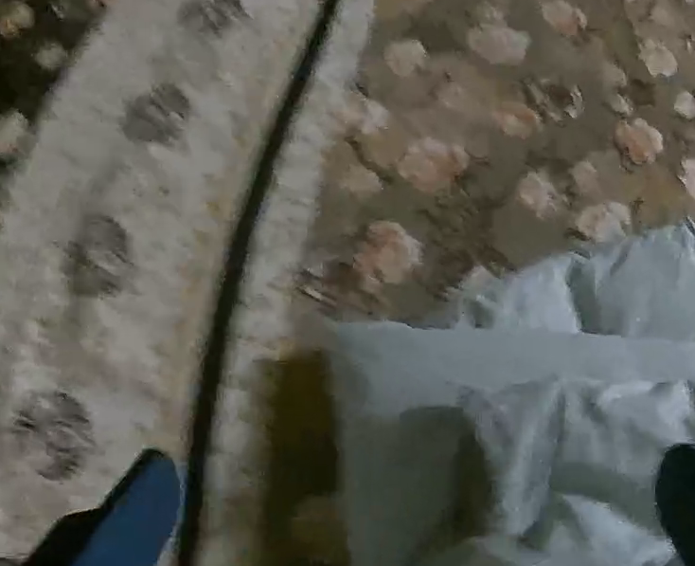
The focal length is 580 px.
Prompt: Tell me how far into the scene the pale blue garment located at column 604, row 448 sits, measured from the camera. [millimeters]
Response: 187

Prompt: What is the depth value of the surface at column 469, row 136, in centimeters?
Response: 36.8

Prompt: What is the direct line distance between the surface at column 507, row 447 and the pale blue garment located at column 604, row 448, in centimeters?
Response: 3.5

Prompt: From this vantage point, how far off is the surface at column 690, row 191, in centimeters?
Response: 35.5

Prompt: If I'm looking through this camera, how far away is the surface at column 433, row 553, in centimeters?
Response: 21.0

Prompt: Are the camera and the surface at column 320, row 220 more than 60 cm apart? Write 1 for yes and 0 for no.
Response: 0

